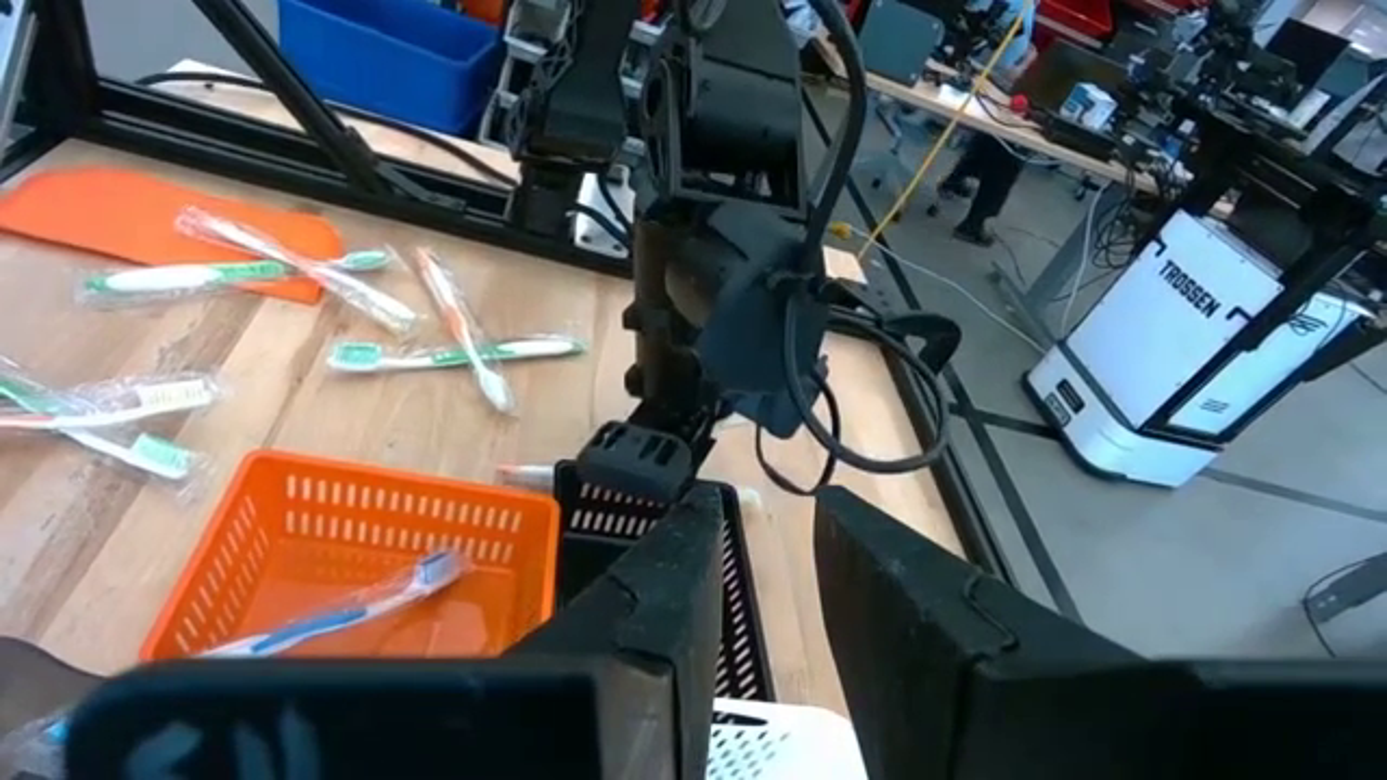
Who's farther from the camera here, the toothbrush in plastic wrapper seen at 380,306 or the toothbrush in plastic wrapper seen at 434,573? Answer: Looks like the toothbrush in plastic wrapper seen at 380,306.
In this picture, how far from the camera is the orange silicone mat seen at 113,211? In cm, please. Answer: The camera is 49.1 centimeters from the orange silicone mat seen at 113,211.
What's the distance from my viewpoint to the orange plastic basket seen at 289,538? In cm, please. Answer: The camera is 35.9 centimeters from the orange plastic basket seen at 289,538.
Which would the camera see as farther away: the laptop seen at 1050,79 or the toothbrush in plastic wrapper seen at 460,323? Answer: The laptop is farther.
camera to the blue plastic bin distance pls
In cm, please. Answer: 190.3 centimeters from the camera.
